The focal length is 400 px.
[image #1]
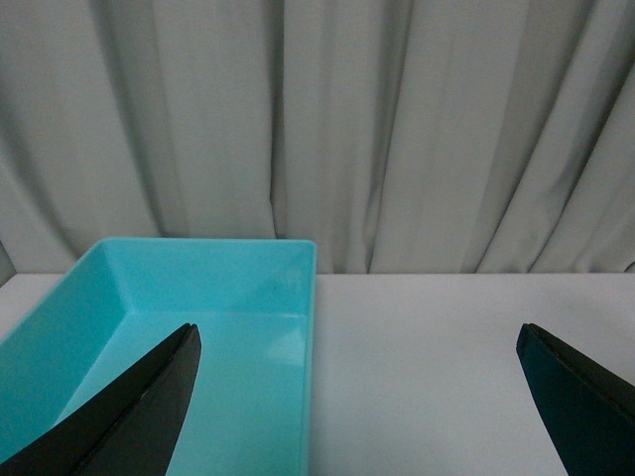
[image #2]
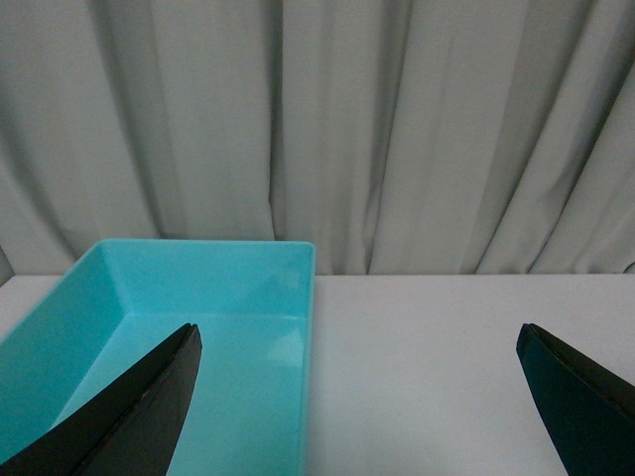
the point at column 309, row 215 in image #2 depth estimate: 19 inches
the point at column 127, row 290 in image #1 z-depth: 18 inches
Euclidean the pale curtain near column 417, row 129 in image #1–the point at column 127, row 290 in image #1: 15 inches
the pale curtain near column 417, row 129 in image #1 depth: 16 inches
